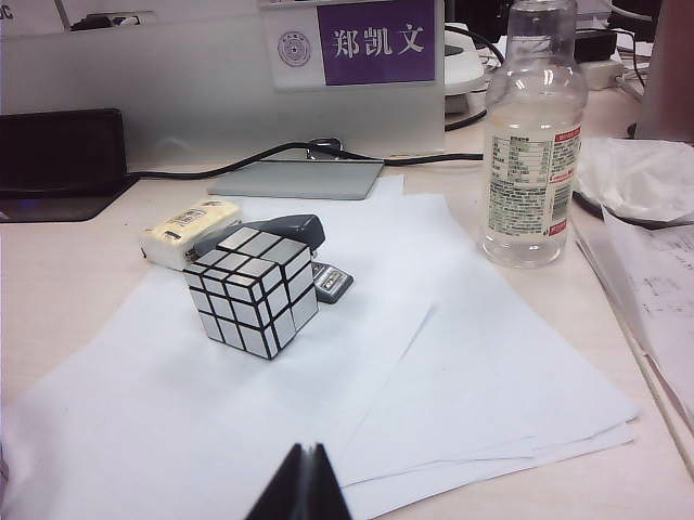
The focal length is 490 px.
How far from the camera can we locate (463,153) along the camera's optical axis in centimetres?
53.9

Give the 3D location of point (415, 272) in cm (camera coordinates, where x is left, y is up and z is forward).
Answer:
(-4.8, -1.1, 37.8)

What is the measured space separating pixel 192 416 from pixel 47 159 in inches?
18.62

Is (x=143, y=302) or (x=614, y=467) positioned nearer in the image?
(x=614, y=467)

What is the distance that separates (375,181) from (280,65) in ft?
0.55

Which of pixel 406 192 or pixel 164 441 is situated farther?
pixel 406 192

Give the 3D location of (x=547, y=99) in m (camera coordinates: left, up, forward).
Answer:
(-0.120, 0.099, 0.308)

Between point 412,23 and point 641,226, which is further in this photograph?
point 412,23

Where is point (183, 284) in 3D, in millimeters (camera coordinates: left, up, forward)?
(136, -21, 397)

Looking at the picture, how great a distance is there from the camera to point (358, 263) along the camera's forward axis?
1.298 feet

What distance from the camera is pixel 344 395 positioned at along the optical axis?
0.926 feet

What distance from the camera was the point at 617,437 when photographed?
0.801 ft

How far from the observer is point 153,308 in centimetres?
37.3

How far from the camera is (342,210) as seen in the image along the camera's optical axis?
479 mm

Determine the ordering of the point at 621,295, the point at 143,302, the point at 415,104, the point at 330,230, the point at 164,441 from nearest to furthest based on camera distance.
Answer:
the point at 164,441, the point at 621,295, the point at 143,302, the point at 330,230, the point at 415,104

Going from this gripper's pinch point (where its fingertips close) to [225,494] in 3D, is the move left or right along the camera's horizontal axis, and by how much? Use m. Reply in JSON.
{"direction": "left", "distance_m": 0.053}

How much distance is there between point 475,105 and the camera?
0.69 meters

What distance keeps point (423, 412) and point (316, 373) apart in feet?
0.23

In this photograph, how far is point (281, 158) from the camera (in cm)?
59.6

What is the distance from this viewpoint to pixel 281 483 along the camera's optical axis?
85mm

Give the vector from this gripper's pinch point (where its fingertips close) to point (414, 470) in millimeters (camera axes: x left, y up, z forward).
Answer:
(-39, -65, 143)

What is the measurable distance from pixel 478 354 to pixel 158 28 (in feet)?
1.59

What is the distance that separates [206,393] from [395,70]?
38.8 centimetres

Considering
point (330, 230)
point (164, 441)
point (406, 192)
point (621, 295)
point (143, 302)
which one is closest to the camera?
point (164, 441)

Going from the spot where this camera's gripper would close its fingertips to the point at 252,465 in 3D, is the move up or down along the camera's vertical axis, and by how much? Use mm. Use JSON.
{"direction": "down", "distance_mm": 68}

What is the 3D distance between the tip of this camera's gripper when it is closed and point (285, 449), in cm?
17.4

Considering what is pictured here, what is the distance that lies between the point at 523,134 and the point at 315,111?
304 mm
